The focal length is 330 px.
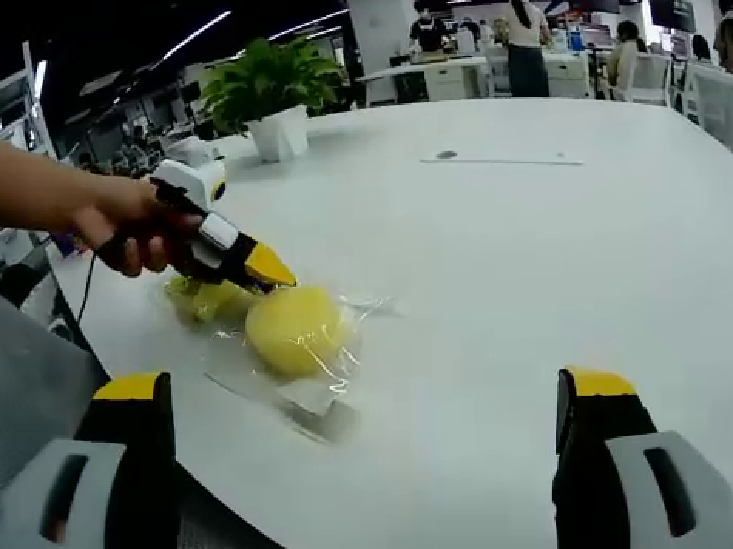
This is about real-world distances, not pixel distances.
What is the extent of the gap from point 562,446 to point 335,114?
51.04 inches

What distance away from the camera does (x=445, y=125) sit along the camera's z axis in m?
0.72

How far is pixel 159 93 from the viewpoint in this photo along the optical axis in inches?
186.35

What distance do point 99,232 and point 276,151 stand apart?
24.12 inches

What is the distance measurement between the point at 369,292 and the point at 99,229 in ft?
0.88

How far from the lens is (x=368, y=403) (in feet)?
0.72

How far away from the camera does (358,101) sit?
444.7 centimetres

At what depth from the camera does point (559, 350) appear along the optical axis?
0.685ft

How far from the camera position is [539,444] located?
0.16 metres

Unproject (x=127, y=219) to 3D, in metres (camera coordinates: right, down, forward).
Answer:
(-0.223, -0.043, 0.240)

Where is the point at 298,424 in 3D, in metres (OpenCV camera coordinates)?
(-0.049, 0.111, 0.217)

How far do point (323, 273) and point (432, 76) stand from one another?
314.1cm

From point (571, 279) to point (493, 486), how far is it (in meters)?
0.19

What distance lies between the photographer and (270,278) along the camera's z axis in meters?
0.28

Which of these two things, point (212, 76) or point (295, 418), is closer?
point (295, 418)

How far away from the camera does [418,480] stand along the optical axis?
168 millimetres

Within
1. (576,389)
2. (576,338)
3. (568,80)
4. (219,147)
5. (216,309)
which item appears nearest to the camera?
(576,389)

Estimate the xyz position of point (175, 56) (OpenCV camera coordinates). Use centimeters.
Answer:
(-387.7, -420.6, 454.7)

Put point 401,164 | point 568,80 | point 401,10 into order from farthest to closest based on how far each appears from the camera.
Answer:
point 401,10 → point 568,80 → point 401,164

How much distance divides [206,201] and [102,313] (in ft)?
1.03

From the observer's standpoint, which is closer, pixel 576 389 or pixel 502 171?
pixel 576 389

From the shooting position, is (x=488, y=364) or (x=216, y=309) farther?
(x=216, y=309)

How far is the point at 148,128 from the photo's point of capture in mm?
4802
